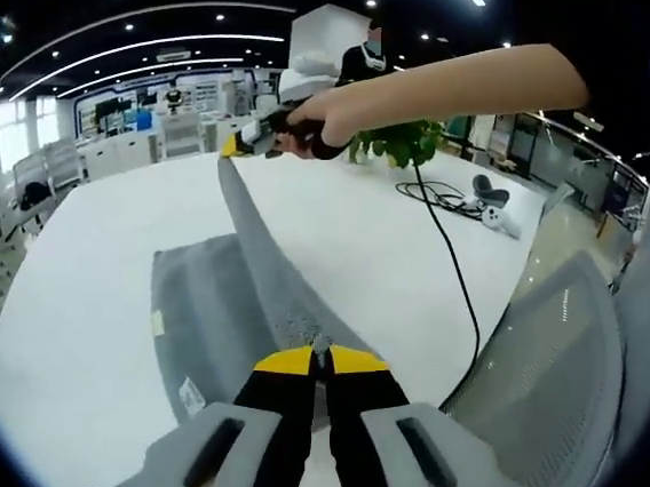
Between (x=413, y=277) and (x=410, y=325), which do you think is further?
(x=413, y=277)

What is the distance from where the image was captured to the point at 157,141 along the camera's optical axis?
6.661 feet

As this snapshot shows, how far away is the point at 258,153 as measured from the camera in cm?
30.7

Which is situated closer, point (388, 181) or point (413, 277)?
point (413, 277)

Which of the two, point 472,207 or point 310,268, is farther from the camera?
point 472,207

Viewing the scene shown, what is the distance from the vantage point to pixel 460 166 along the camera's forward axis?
129.3cm

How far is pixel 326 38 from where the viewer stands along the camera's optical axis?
2.46 metres

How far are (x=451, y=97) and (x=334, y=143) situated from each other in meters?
0.13

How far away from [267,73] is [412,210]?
229.82 inches

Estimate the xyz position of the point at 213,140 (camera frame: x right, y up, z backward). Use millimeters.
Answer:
(-1305, 1185, -2412)

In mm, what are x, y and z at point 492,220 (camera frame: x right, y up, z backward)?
(484, 65, -577)

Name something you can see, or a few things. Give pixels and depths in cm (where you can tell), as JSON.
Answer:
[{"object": "taut narrow band", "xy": [253, 245]}, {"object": "grey towel", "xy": [219, 313], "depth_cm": 28.4}, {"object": "grey mesh chair", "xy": [556, 383]}, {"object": "white table", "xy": [98, 302]}, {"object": "black cable", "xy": [458, 269]}]

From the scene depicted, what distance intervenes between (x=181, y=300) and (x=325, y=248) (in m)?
0.26

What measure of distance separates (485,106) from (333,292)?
0.978ft

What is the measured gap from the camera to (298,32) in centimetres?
273.6

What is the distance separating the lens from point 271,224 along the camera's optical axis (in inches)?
19.18

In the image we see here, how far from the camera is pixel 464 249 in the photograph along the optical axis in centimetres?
47.2

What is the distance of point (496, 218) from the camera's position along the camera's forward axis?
571 millimetres
